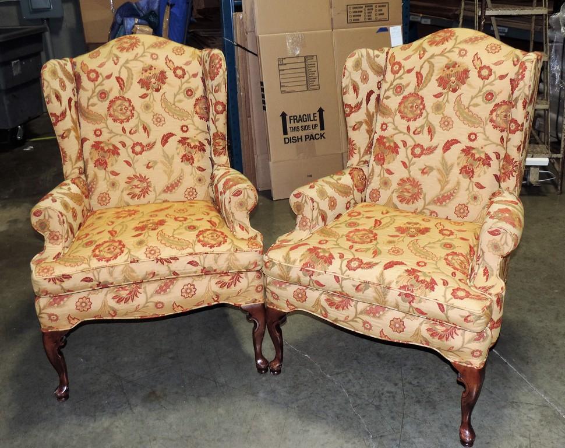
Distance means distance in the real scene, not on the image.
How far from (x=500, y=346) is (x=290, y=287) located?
2.68ft

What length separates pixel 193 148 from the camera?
2.17 metres

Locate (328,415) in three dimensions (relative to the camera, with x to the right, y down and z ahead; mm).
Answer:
(139, 576, 1737)

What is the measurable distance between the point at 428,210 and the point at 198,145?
877mm

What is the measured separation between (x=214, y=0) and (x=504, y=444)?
11.8ft

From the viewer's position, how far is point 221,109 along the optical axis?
2084 millimetres

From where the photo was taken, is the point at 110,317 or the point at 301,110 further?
the point at 301,110

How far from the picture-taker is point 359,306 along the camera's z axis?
5.48 feet

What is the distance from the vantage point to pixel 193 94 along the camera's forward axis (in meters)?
2.14

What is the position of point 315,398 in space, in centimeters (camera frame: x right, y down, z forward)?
(11, 55, 181)

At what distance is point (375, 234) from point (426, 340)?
0.37 m

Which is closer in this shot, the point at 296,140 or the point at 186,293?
the point at 186,293

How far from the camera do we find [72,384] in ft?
6.30

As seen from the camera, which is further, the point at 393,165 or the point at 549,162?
the point at 549,162

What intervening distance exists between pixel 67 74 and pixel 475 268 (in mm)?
1528

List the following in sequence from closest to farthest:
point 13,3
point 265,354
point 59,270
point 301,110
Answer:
point 59,270 < point 265,354 < point 301,110 < point 13,3

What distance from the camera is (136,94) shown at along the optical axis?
2117 millimetres

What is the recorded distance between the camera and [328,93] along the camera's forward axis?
10.8ft

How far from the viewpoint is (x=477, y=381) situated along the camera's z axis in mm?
1563

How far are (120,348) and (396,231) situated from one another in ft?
3.57

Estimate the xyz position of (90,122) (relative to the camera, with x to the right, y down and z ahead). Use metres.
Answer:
(-0.71, -0.37, 2.12)

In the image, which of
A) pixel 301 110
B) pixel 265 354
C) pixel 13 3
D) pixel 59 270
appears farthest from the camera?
pixel 13 3

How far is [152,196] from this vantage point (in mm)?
2170
